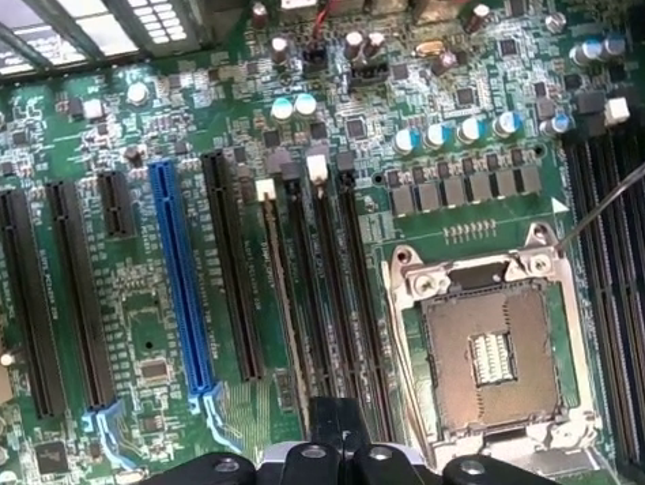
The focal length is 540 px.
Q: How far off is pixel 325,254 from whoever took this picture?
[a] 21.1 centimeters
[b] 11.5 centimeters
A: a
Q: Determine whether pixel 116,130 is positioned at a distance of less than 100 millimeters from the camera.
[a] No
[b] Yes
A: a
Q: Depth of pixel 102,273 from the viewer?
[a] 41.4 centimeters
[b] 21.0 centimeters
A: b
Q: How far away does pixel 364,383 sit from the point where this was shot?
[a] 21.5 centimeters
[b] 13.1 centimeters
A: a
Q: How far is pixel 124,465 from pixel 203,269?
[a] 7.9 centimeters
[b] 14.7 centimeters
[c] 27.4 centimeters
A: a
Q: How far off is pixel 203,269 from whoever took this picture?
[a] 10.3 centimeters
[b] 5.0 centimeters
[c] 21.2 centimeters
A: c
